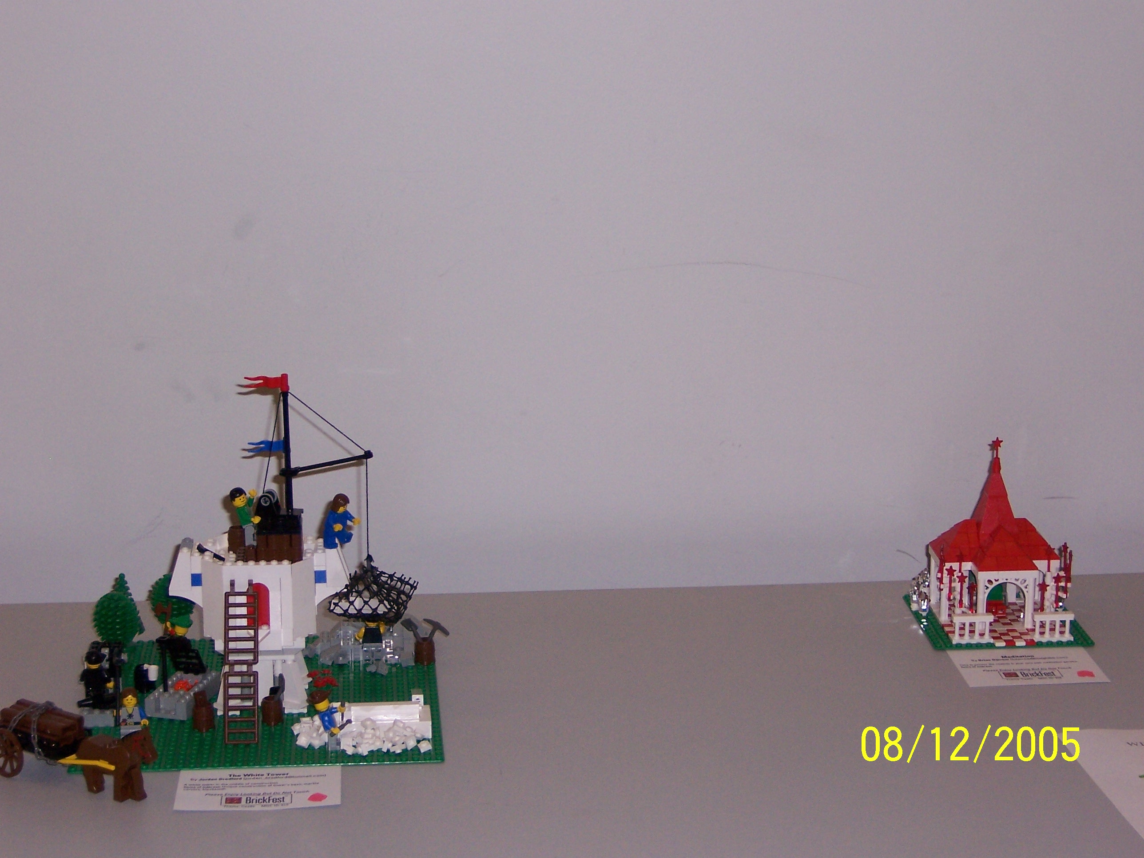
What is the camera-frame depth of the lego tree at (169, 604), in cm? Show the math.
Edge pixels: (160, 577), (185, 635)
Physical size across the line of sight ≈ 4.8 cm
Size in pixels = √((185 - 160)² + (635 - 577)²) = 63 px
Focal length ≈ 2410 px
Distance = focal length · physical size / size in pixels = 2410 · 4.8 / 63 = 183.6 cm
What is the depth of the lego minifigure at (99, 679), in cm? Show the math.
Edge pixels: (97, 641), (97, 709)
Physical size across the line of sight ≈ 4.9 cm
Size in pixels = 709 - 641 = 68 px
Distance = focal length · physical size / size in pixels = 2410 · 4.9 / 68 = 173.7 cm
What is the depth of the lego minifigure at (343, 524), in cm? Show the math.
Edge pixels: (346, 495), (325, 548)
Physical size across the line of sight ≈ 4.1 cm
Size in pixels = √((346 - 325)² + (548 - 495)²) = 57 px
Distance = focal length · physical size / size in pixels = 2410 · 4.1 / 57 = 173.4 cm
